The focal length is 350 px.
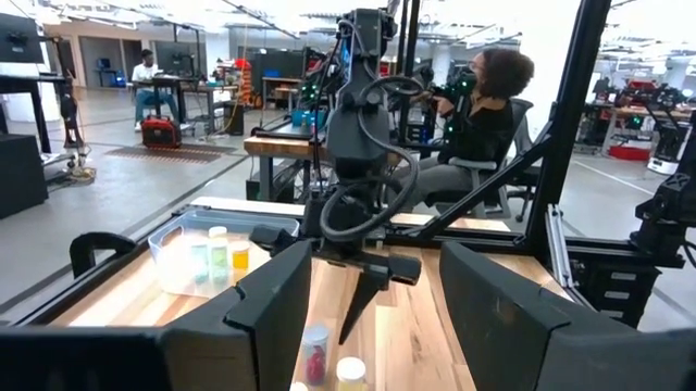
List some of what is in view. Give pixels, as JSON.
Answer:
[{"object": "seated person", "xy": [477, 120]}]

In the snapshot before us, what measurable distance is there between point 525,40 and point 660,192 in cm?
384.9

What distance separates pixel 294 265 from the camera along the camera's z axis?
8.6cm

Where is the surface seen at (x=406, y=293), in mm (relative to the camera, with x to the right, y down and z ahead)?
(90, 154, 566)

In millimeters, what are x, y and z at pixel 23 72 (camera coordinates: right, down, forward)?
(-3064, -1180, 3269)

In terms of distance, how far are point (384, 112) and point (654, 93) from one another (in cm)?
597.7

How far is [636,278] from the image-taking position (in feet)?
2.304

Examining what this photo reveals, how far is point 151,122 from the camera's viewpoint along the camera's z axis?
4681 millimetres

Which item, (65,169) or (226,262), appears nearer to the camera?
(226,262)

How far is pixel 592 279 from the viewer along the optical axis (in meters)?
0.712

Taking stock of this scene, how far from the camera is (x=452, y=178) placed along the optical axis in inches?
67.83

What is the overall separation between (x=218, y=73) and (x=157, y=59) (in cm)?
82.7

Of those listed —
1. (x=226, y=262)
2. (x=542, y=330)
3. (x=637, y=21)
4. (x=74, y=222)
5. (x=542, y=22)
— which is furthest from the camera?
(x=637, y=21)

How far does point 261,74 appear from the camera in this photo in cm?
472.0

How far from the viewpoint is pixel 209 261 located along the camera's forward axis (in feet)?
1.746

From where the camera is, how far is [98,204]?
9.563ft

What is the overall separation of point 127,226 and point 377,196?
9.118 feet

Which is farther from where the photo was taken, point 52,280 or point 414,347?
point 52,280
